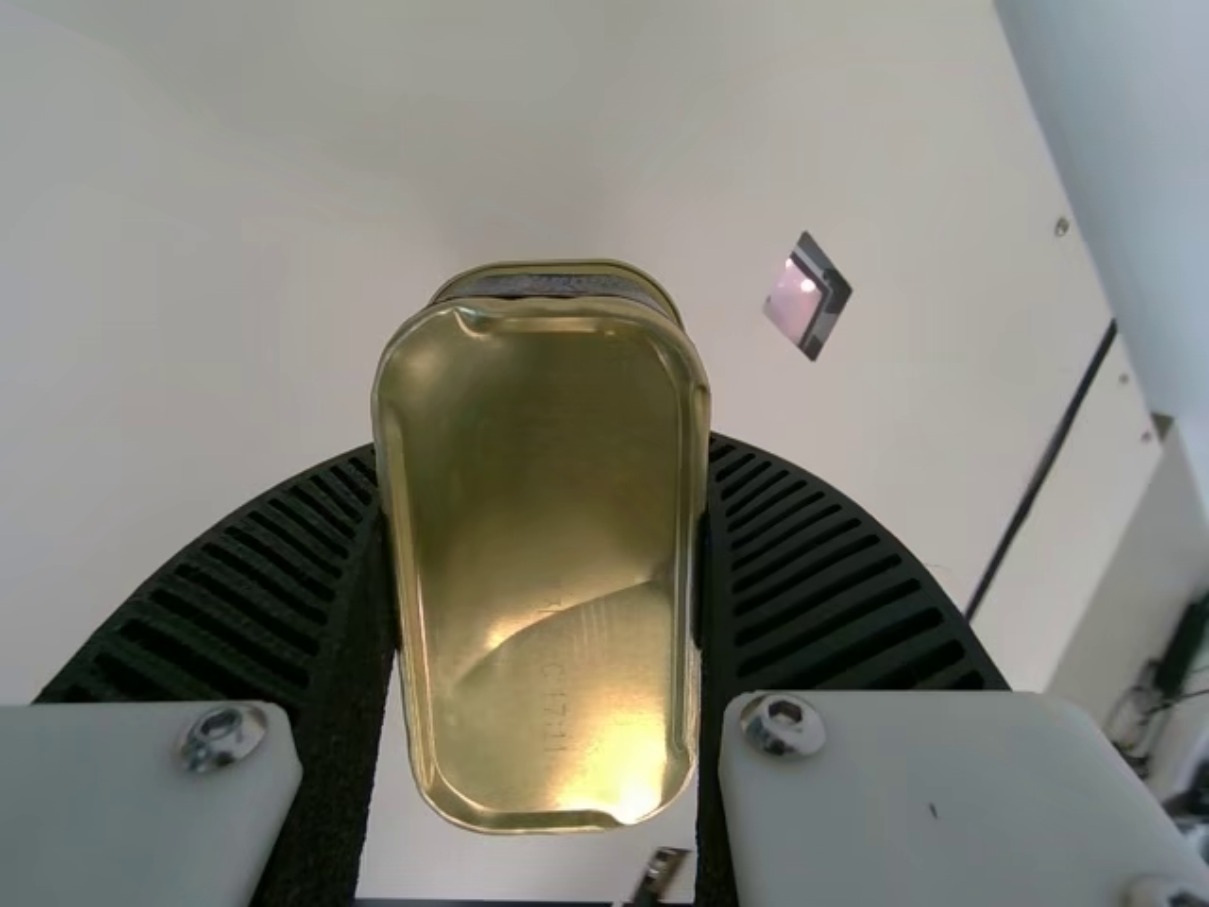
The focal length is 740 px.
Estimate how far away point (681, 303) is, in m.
0.37
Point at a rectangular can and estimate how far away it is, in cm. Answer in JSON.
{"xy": [543, 395], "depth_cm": 10.6}
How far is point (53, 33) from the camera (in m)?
0.20
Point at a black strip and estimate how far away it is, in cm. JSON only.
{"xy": [1109, 335], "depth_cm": 71.7}
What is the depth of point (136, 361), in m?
0.24
